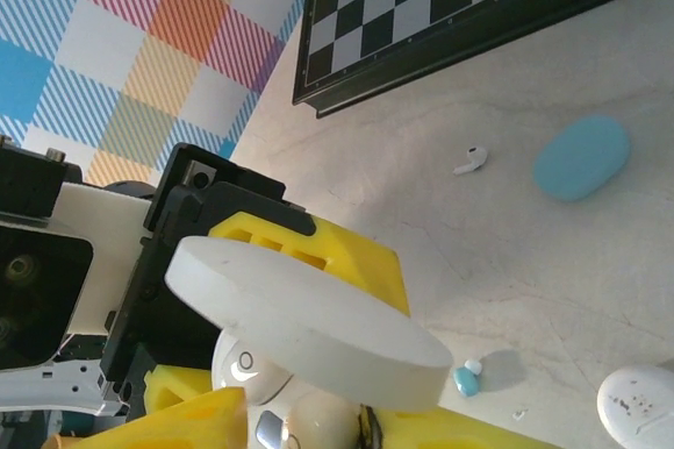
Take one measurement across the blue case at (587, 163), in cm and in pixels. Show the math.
Actual size ≈ 4.4 cm
Edge pixels: (560, 132), (604, 183)
Apparent size = √((604 − 560)² + (183 − 132)²) = 67 px
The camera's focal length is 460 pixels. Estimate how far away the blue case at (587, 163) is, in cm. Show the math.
Distance = focal length × actual size ÷ apparent size = 460 × 4.4 ÷ 67 = 30.2 cm
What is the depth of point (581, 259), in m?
0.306
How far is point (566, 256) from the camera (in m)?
0.313
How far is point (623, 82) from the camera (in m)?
0.312
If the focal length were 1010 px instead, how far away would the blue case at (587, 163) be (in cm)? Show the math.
Distance = focal length × actual size ÷ apparent size = 1010 × 4.4 ÷ 67 = 66.3 cm
